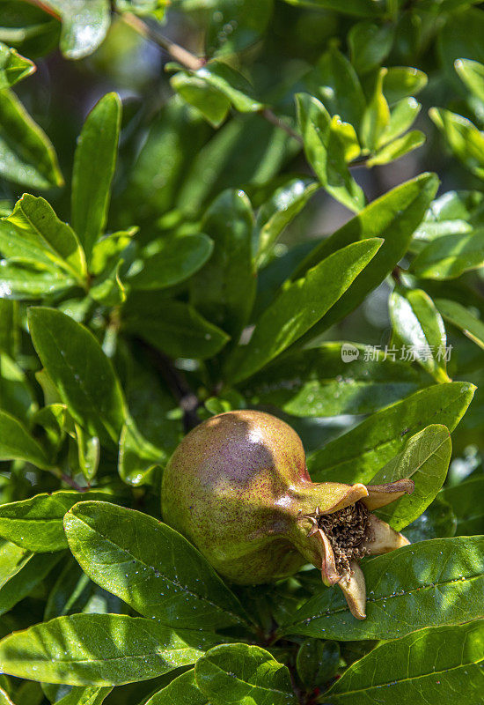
Estimate depth: the unripe pomegranate. I need it in centimetres.
=> Roughly 31.0 cm from the viewpoint.
Is the twig at (193, 63) nearer to the camera than the green leaf at (149, 567), or the other way round?
=> The green leaf is closest.
What's the distance between the twig at (193, 63) and the unripe pomegranate at (271, 506)? I need it in centimetres.
=> That's roughly 19.3 cm.
What's the range from the camera to point (188, 166)? I need it in centimetres.
=> It's 45.5 cm away.
What's the camera depth reading for point (465, 495)? I need it in centimetres.
=> Roughly 36.8 cm.
Camera distance of point (229, 164)? I need it in centimetres.
=> 46.3 cm from the camera.
